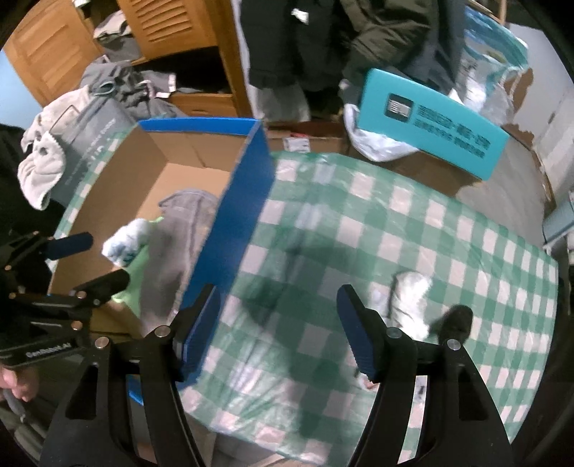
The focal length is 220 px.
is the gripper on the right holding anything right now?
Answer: no, its jaws are open and empty
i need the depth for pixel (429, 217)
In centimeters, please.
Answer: 26.1 cm
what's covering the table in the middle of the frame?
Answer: a checkered tablecloth
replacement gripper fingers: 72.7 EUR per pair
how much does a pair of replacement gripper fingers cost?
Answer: 72.7 EUR
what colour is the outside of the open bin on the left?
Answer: The outside of the bin is blue.
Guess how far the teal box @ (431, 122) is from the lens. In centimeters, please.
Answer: 31.7 cm
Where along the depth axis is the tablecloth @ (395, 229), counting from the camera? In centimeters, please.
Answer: 26.6 cm
